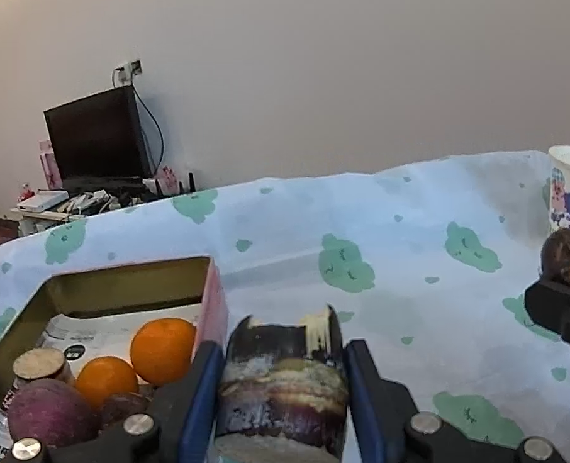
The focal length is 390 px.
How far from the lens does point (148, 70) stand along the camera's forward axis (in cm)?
160.1

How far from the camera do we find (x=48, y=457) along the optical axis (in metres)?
0.06

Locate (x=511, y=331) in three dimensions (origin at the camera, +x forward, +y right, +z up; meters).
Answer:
(0.226, 0.157, -0.067)

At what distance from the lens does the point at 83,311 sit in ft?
0.96

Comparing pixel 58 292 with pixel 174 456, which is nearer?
pixel 174 456

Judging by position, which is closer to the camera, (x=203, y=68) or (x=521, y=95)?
(x=521, y=95)

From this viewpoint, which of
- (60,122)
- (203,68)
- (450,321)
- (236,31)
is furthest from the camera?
(60,122)

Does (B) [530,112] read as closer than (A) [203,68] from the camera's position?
Yes

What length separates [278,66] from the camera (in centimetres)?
134.9

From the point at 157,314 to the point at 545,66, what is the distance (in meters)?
1.30

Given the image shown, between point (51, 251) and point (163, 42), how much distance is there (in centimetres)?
150.1

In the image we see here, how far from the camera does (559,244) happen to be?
127 millimetres

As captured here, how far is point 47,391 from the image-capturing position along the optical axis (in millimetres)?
156

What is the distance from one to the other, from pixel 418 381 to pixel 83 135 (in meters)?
1.99

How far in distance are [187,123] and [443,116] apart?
1.06 metres

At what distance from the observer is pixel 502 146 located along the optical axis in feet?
3.69

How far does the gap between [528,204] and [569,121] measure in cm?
98.6

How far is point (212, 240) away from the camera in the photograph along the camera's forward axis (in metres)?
0.33

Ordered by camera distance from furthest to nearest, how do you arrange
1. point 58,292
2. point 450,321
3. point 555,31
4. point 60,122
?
1. point 60,122
2. point 555,31
3. point 58,292
4. point 450,321

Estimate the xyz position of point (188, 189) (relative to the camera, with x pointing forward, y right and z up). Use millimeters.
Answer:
(1548, -397, 177)

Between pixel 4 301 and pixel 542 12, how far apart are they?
1.46 meters

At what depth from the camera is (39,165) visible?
7.575 ft

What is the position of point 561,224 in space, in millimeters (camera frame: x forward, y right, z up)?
(286, 253, 10)
